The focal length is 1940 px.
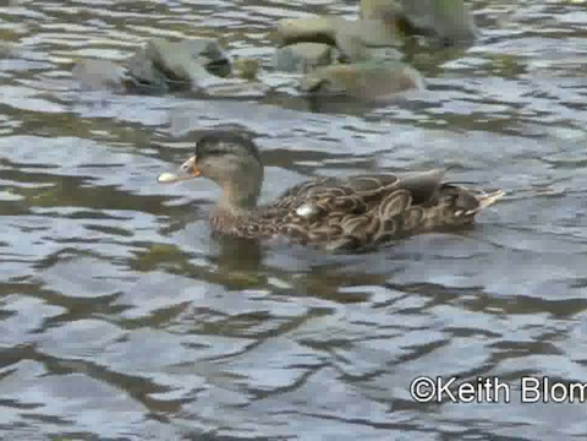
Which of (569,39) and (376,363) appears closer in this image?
(376,363)

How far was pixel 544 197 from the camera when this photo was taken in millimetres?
13075

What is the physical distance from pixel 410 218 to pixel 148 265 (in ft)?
5.82

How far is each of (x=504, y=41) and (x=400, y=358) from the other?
7969mm

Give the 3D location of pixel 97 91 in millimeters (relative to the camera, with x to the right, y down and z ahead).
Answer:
(-1637, -1076, 16202)

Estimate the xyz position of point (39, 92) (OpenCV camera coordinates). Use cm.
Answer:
(-210, -106, 1610)

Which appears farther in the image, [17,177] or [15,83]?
[15,83]

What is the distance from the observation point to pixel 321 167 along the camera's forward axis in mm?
14014

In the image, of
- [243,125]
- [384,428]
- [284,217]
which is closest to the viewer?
[384,428]

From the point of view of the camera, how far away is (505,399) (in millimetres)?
9608

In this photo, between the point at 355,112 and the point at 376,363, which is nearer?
the point at 376,363

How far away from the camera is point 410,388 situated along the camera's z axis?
980 centimetres

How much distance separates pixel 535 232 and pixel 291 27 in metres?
5.63

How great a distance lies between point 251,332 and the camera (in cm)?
1076

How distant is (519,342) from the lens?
34.2ft

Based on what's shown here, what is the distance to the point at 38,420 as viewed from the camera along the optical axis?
9.51 m

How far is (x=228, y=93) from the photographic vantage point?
1604 cm

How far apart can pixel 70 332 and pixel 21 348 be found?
353 mm

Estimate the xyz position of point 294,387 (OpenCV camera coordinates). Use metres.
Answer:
(0.00, 0.85, 9.88)

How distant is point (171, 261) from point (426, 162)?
2639mm

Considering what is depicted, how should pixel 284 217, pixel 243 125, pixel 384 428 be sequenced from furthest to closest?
1. pixel 243 125
2. pixel 284 217
3. pixel 384 428

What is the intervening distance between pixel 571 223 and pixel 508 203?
63 centimetres

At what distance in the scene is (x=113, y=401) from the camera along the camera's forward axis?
9.76 meters
